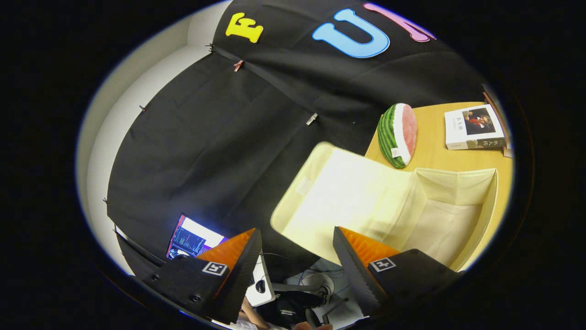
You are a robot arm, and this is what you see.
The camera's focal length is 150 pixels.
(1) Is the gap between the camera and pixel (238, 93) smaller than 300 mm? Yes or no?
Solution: no
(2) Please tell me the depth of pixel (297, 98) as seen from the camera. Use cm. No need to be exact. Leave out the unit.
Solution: 86
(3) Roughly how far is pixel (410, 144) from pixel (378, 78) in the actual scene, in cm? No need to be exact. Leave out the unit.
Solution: 42
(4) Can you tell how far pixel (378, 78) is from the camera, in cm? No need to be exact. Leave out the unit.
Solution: 50
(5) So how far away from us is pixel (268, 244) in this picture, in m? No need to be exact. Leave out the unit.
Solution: 0.86
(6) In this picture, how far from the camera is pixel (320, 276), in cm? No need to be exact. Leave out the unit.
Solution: 104
